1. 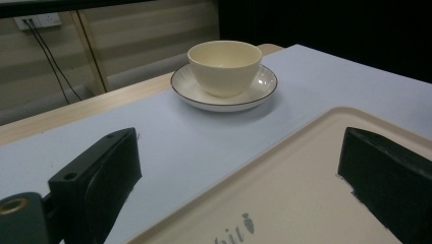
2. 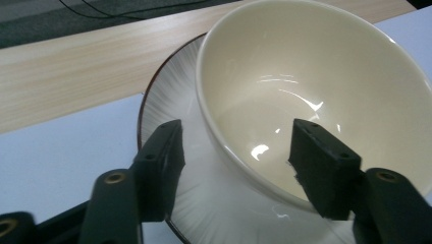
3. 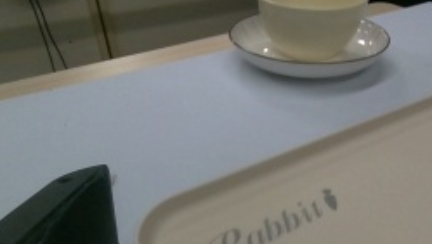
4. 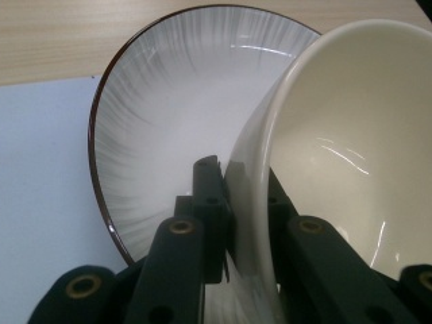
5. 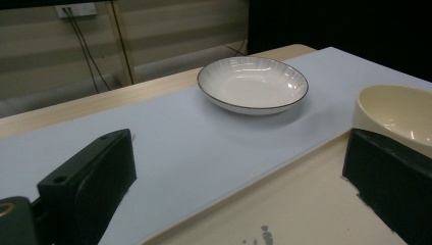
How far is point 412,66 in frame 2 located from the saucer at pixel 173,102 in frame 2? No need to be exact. 140 millimeters
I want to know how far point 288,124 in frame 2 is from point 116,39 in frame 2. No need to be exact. 183 millimeters
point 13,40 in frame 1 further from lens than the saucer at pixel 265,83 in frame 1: Yep
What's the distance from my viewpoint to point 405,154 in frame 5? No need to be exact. 68 millimeters
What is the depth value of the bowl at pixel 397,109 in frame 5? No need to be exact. 287 millimeters
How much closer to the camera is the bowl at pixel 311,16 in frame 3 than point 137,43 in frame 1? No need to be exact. 1057 millimeters
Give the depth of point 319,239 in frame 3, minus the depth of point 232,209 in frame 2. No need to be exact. 79 millimeters
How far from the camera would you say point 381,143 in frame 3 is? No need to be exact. 292 millimeters
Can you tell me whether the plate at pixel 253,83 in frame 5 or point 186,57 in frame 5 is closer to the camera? The plate at pixel 253,83 in frame 5
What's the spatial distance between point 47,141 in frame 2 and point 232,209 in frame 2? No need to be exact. 129 millimeters
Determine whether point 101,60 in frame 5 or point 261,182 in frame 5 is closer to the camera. Point 261,182 in frame 5
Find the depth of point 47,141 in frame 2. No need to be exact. 145 millimeters
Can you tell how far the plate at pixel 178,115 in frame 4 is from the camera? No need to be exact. 156 millimeters
